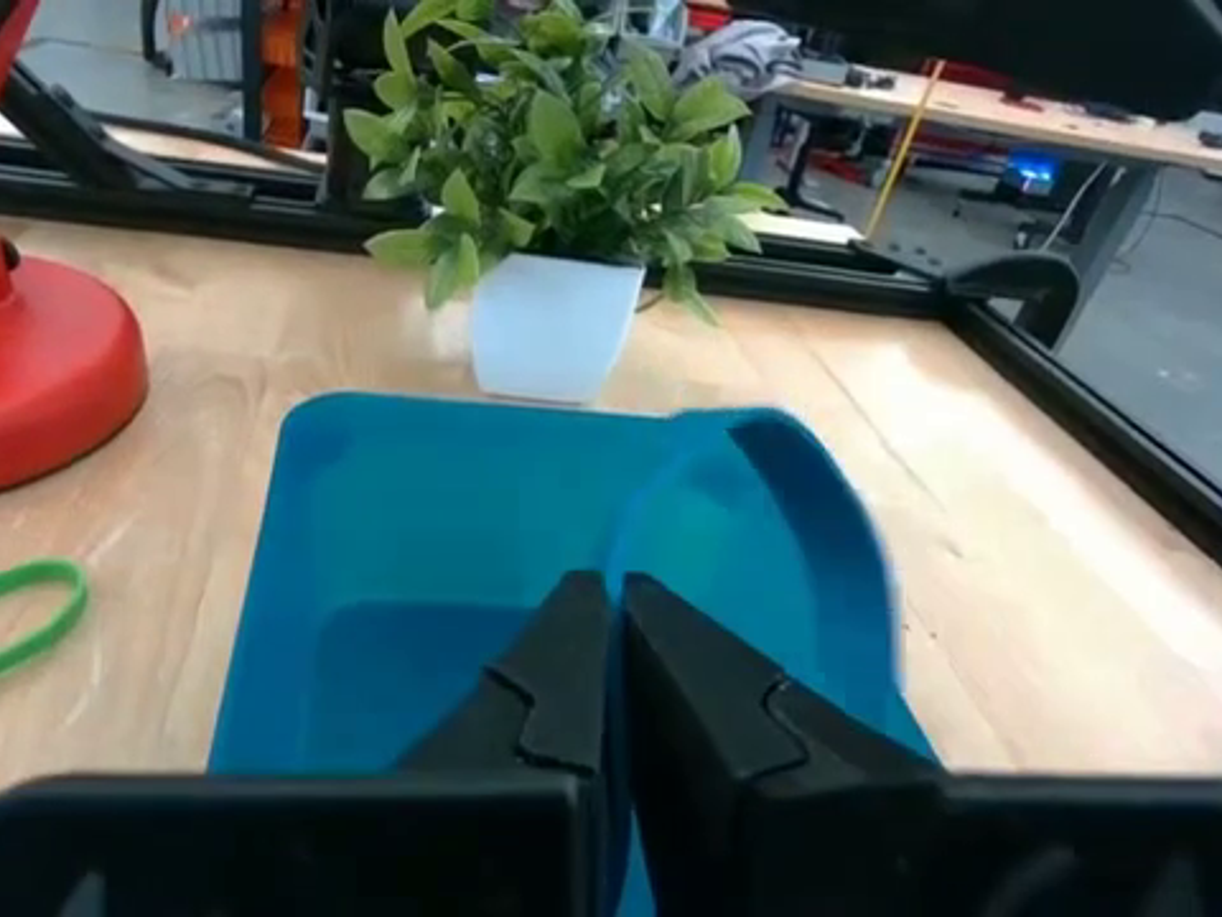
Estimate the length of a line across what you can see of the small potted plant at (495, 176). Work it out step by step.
Actual span: about 14.9 cm
Opposite edges: (378, 112), (697, 288)
Span in pixels = sqrt((697 - 378)^2 + (288 - 112)^2) = 364 px
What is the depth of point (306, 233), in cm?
45.9
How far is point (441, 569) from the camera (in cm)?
24.6
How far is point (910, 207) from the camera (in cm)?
387.3
